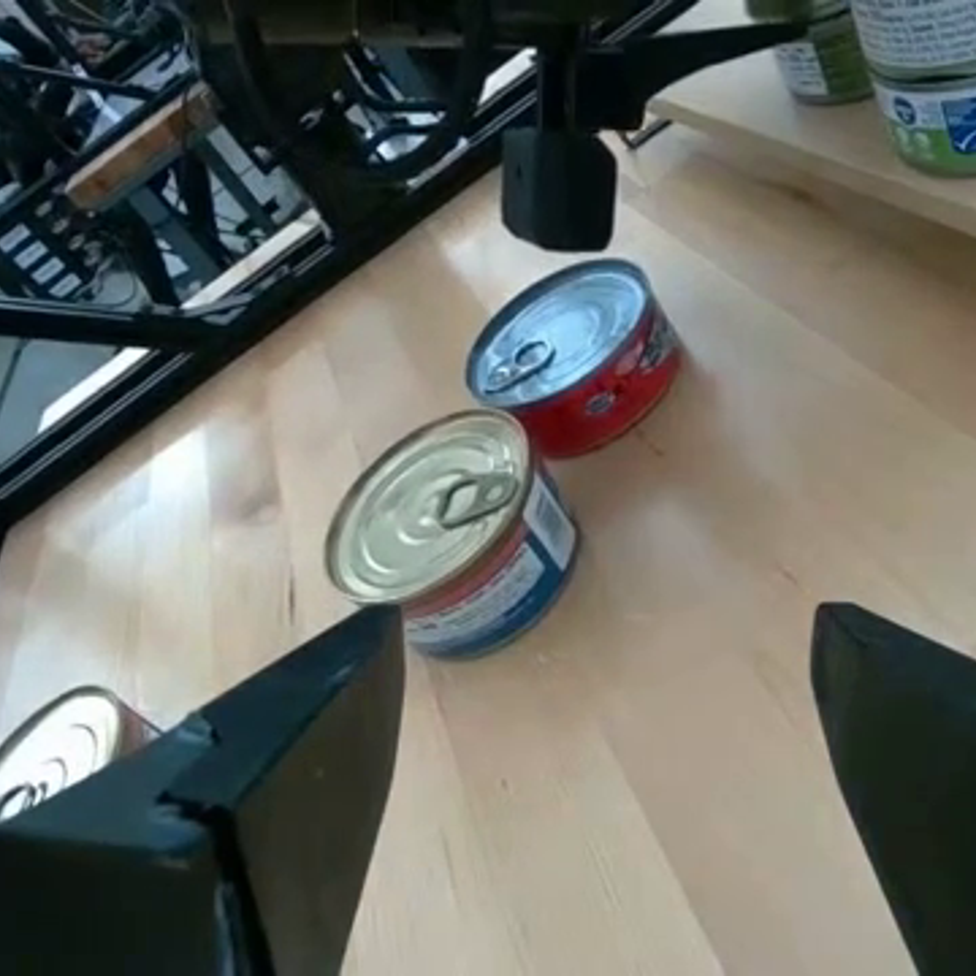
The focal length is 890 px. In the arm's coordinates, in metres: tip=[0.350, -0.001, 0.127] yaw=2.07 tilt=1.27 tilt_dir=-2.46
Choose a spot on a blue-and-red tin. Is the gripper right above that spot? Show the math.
Blue-and-red tin: pixel (459, 532)
Going straight down, the gripper lands: below the picture
Error right in the picture ≈ -0.090 m
Error up in the picture ≈ 0.142 m
Picture right, in the arm's axes = (cos(yaw), sin(yaw)) = (cos(2.07), sin(2.07)) = (-0.479, 0.878)
Picture up, in the arm's axes = (-sin(yaw), cos(yaw)) = (-0.878, -0.479)
Move = error right × picture right + error up × picture up = -0.090 × (-0.479, 0.878) + 0.142 × (-0.878, -0.479) = (-0.082, -0.147) m
Goal = tip + move = (0.350, -0.001) + (-0.082, -0.147) = (0.268, -0.148) m
Distance to move = √((-0.082)² + (-0.147)²) = 0.168 m
Lined up (within 0.02 m)? 0.168 ≥ 0.02, so no
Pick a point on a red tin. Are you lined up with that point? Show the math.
Red tin: pixel (581, 351)
Going straight down, the gripper lands: below the picture
Error right in the picture ≈ -0.041 m
Error up in the picture ≈ 0.219 m
Picture right, in the arm's axes = (cos(yaw), sin(yaw)) = (cos(2.07), sin(2.07)) = (-0.479, 0.878)
Picture up, in the arm's axes = (-sin(yaw), cos(yaw)) = (-0.878, -0.479)
Move = error right × picture right + error up × picture up = -0.041 × (-0.479, 0.878) + 0.219 × (-0.878, -0.479) = (-0.173, -0.141) m
Goal = tip + move = (0.350, -0.001) + (-0.173, -0.141) = (0.177, -0.142) m
Distance to move = √((-0.173)² + (-0.141)²) = 0.223 m
Lined up (within 0.02 m)? 0.223 ≥ 0.02, so no
